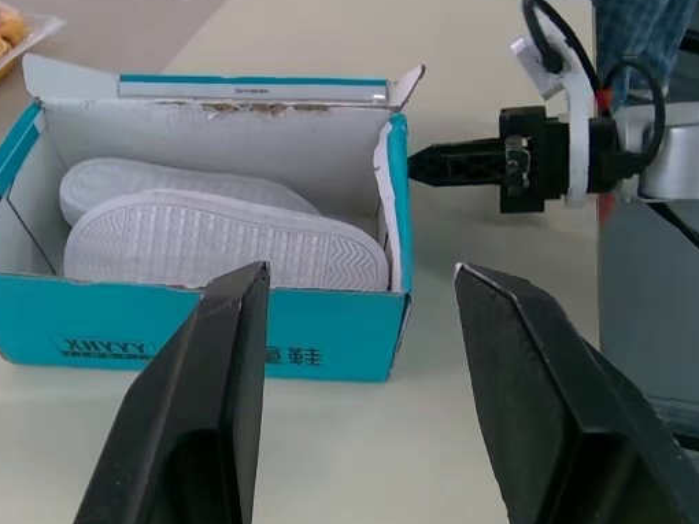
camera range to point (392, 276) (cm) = 25.9
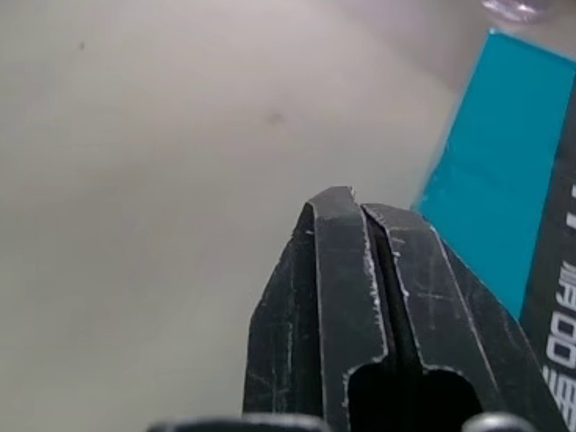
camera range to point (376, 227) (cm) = 8.2
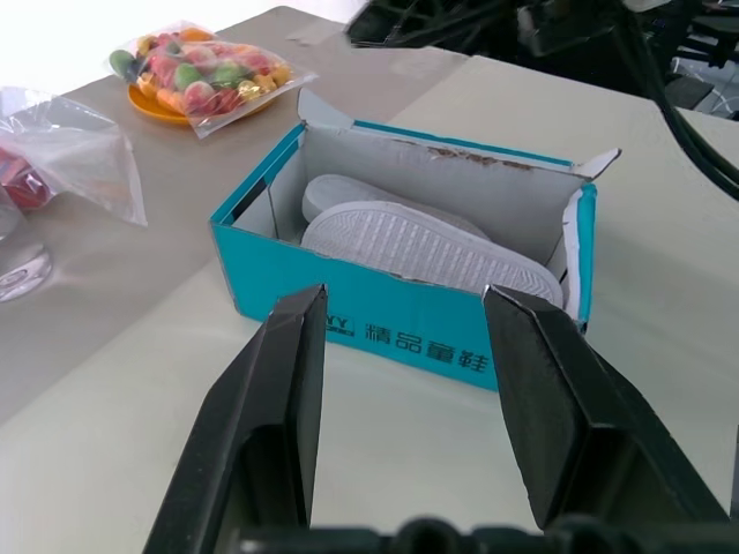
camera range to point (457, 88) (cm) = 59.8
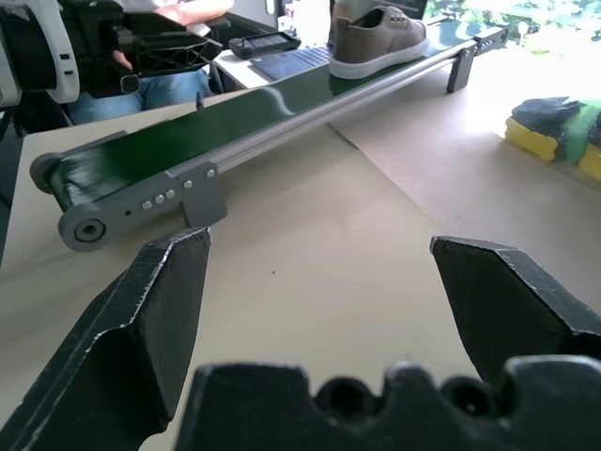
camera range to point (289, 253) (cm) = 34.3
